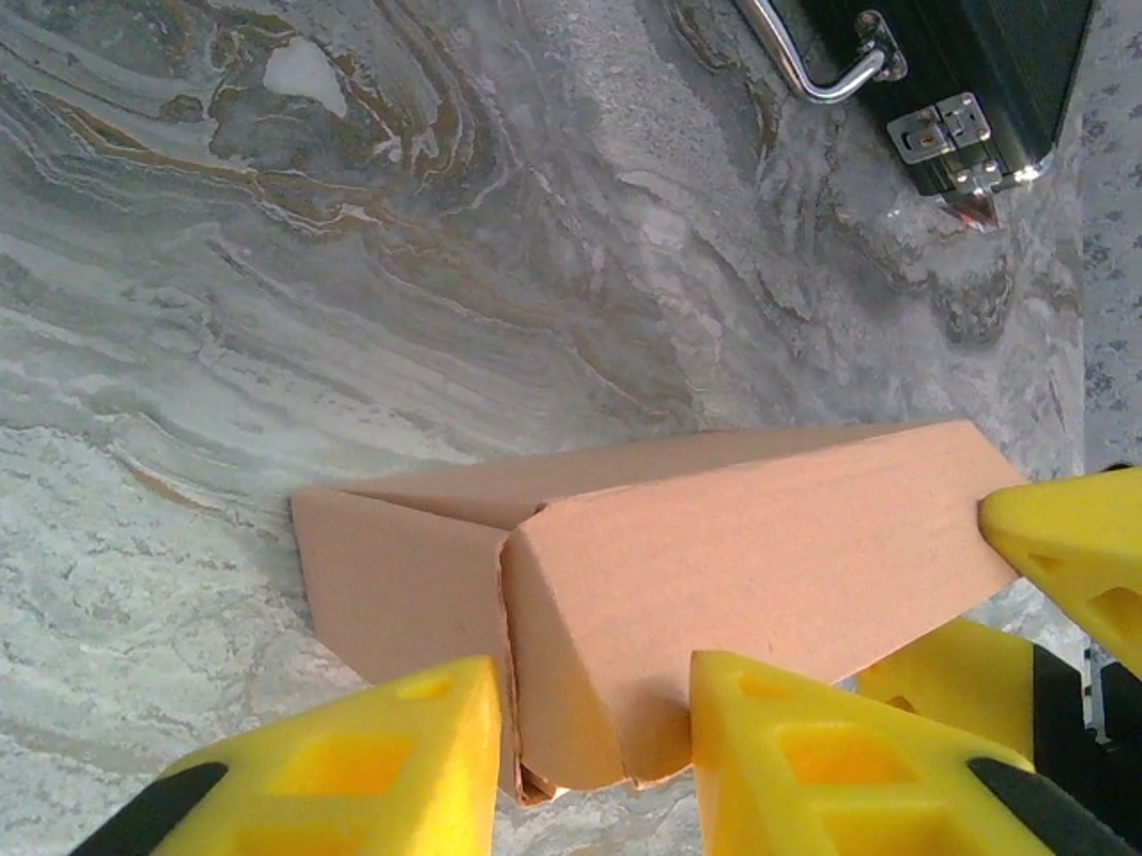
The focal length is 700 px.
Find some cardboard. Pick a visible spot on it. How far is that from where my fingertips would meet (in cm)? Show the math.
Where the fingertips would meet: at (589, 692), depth ≈ 9.3 cm
Cardboard: at (803, 551), depth ≈ 12.4 cm
Forward = object depth − fingertip depth = 12.4 − 9.3 = 3.1 cm
Right of the fingertips ≈ 3.8 cm
Down from the fingertips ≈ -1.3 cm
Total distance = √(forward² + right² + down²) = √(3.1² + 3.8² + (-1.3)²) = 5.1 cm
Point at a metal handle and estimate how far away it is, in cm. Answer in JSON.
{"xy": [798, 79], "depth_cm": 30.6}
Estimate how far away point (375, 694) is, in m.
0.077
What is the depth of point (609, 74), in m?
0.250
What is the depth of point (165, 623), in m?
0.161
